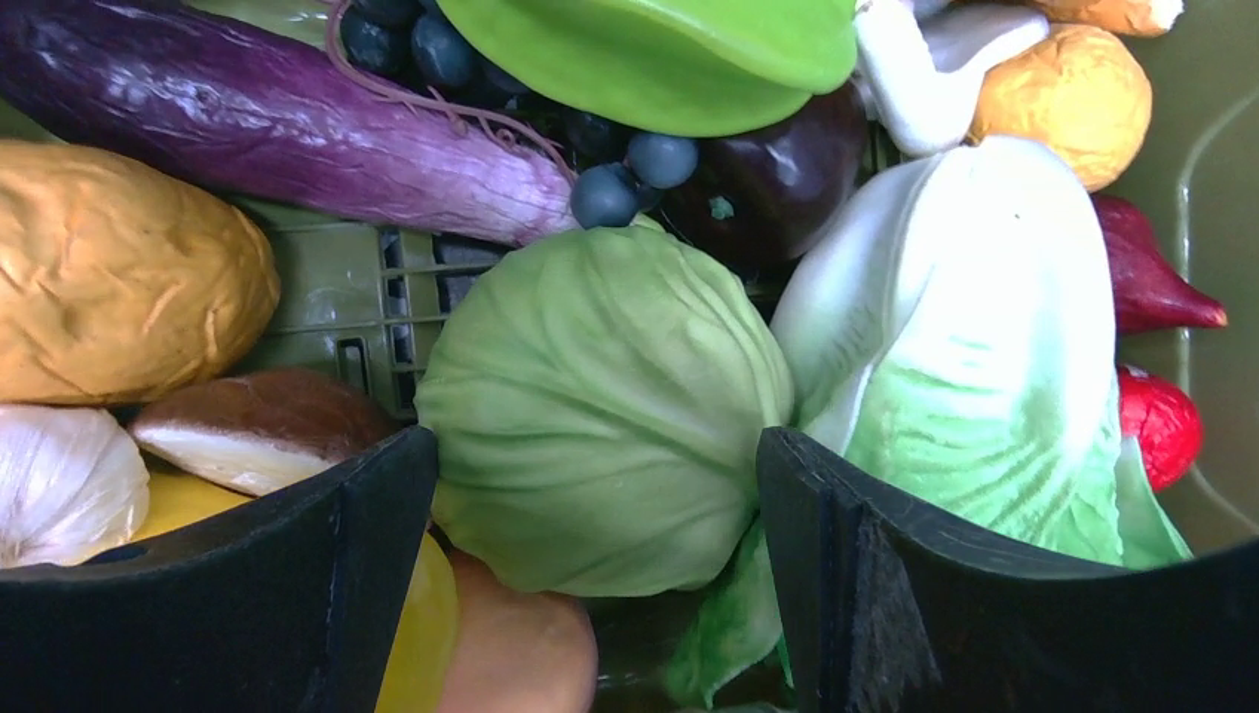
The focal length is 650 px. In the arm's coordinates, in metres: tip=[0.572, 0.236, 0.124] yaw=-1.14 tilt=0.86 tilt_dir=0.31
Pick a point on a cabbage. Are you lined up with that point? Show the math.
Cabbage: at (600, 394)
Spot straight below the gripper: (594, 437)
Offset right in the picture ≈ 0.000 m
Offset up in the picture ≈ 0.011 m
Picture right, in the arm's axes = (cos(yaw), sin(yaw)) = (cos(-1.14), sin(-1.14)) = (0.418, -0.909)
Picture up, in the arm's axes = (-sin(yaw), cos(yaw)) = (0.909, 0.418)
Move = offset right · picture right + offset up · picture up = 0.000 · (0.418, -0.909) + 0.011 · (0.909, 0.418) = (0.010, 0.005) m
New position = tip + move = (0.572, 0.236) + (0.010, 0.005) = (0.582, 0.241) m
Length of the move = √(0.010² + 0.005²) = 0.011 m
Lined up (within 0.02 m)? 0.011 < 0.02, so yes
